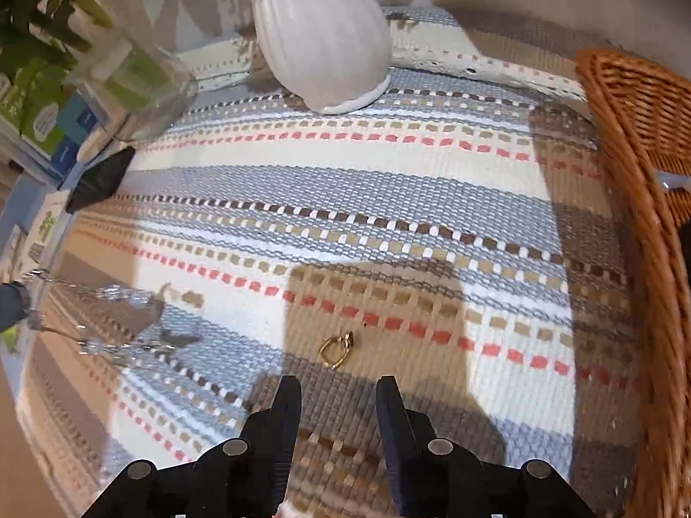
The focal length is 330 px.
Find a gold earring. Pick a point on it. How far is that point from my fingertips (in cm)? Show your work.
Where the fingertips would meet: at (344, 389), depth ~ 12.9 cm
Gold earring: at (346, 340), depth ~ 16.8 cm
Ahead = object depth - fingertip depth = 16.8 - 12.9 = 3.9 cm
Right of the fingertips ~ 0.1 cm
Down from the fingertips ~ -1.5 cm
Distance = sqrt(ahead**2 + right**2 + down**2) = sqrt(3.9**2 + 0.1**2 + (-1.5)**2) = 4.2 cm
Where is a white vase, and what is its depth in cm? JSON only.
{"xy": [322, 31], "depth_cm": 14.8}
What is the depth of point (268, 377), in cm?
17.5
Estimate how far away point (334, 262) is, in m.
0.18
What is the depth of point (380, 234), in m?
0.18
